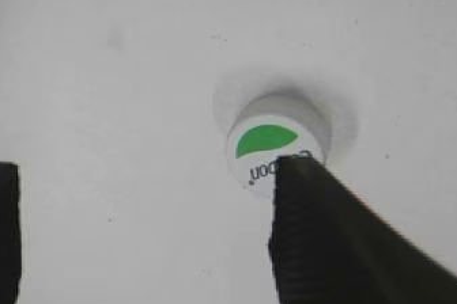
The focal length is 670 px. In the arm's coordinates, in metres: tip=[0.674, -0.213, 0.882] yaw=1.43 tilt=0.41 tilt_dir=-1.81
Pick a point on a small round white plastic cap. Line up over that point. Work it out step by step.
Small round white plastic cap: at (279, 126)
Where the gripper would land: (266, 42)
Offset right in the image ≈ 0.010 m
Offset up in the image ≈ -0.019 m
Image right, in the arm's axes = (cos(yaw), sin(yaw)) = (cos(1.43), sin(1.43)) = (0.140, 0.990)
Image up, in the arm's axes = (-sin(yaw), cos(yaw)) = (-0.990, 0.140)
Move = offset right × image right + offset up × image up = 0.010 × (0.140, 0.990) + (-0.019) × (-0.990, 0.140) = (0.020, 0.007) m
New position = tip + move = (0.674, -0.213) + (0.020, 0.007) = (0.694, -0.206) m
Length of the move = √(0.020² + 0.007²) = 0.021 m
Lined up to begin with (within 0.02 m)? 0.021 ≥ 0.02, so no
